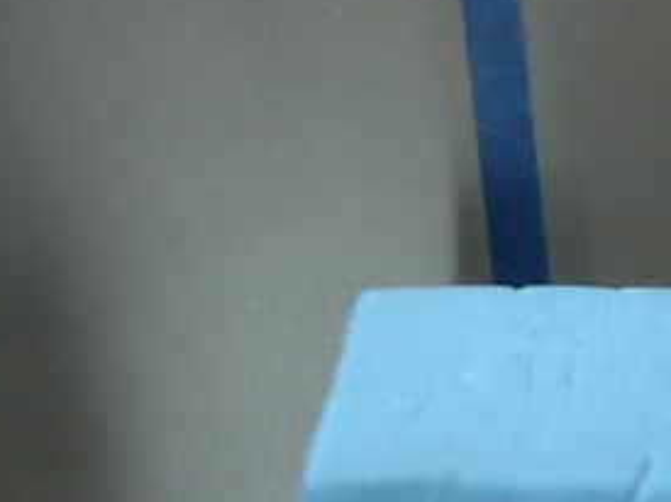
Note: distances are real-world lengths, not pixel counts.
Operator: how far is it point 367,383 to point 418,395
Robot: roughly 0.7 cm
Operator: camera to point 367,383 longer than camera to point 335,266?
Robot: No
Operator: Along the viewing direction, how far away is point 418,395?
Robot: That's 14.1 cm.
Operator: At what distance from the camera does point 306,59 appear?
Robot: Estimated at 19.6 cm.
